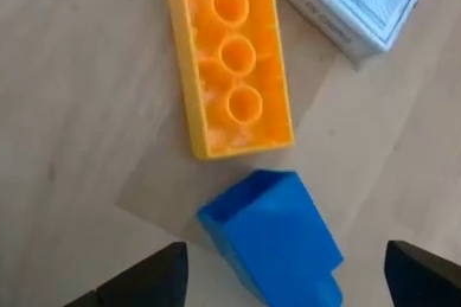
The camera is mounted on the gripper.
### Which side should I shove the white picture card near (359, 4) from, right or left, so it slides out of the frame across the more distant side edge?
right

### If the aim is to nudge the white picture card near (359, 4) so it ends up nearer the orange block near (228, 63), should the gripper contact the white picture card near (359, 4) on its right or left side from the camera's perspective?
right

